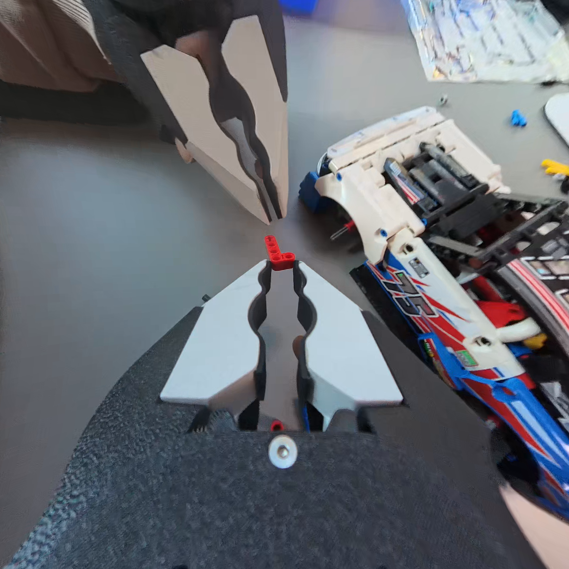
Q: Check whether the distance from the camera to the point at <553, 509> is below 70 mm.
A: No.
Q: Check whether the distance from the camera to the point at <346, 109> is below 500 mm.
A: Yes.
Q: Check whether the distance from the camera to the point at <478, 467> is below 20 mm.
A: No.
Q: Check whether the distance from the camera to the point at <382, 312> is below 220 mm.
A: Yes.
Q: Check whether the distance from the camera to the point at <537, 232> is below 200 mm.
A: Yes.
